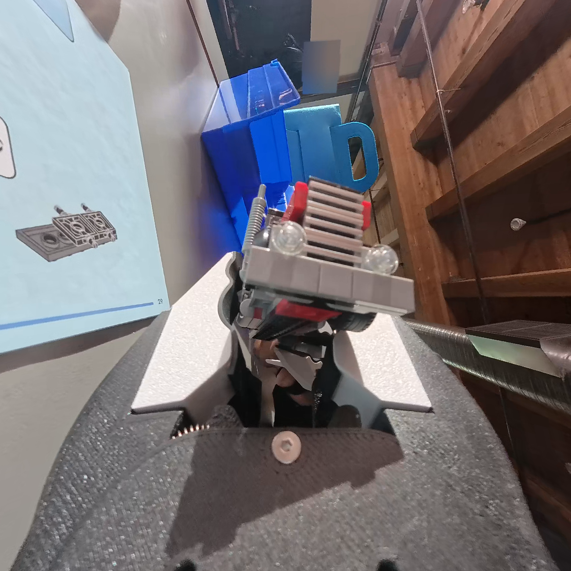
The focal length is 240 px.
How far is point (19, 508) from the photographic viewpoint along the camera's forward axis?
0.171ft

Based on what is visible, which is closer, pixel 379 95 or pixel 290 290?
pixel 290 290

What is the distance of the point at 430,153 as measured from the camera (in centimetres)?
386.4

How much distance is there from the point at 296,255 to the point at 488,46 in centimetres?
379.5

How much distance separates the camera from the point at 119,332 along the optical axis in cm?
9.0

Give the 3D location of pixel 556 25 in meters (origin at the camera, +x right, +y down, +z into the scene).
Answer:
(2.304, -2.210, 2.036)

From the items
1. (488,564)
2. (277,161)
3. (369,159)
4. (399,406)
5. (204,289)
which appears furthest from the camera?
(369,159)

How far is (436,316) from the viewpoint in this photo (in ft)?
12.207

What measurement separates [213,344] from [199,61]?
374 mm

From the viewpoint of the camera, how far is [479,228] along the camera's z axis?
10.422 feet

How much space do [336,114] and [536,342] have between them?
6.424 ft

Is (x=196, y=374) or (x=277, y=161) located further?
(x=277, y=161)

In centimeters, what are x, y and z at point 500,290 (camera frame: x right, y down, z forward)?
(239.3, 5.5, 266.1)

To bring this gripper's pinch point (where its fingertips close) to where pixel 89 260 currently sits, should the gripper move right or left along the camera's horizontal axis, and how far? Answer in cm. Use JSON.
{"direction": "left", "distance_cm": 6.5}

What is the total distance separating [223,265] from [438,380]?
0.326 feet

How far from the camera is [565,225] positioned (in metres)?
2.216

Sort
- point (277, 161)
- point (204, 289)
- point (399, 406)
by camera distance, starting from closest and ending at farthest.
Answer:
1. point (399, 406)
2. point (204, 289)
3. point (277, 161)

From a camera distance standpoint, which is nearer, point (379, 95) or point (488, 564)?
point (488, 564)

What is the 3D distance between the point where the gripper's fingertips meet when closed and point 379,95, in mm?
5159

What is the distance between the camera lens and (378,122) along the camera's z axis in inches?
161.60

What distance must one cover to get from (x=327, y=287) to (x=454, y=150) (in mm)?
4502

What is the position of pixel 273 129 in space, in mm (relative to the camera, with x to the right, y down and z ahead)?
(-23, -309, 474)

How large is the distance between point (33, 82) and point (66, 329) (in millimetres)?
73

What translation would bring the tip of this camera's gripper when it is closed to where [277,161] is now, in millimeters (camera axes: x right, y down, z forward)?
(-19, -253, 365)

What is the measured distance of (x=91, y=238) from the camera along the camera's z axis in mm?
82

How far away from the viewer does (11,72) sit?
0.065 metres

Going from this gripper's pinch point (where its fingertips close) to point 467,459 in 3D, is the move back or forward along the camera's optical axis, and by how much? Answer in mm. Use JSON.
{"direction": "back", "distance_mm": 101}
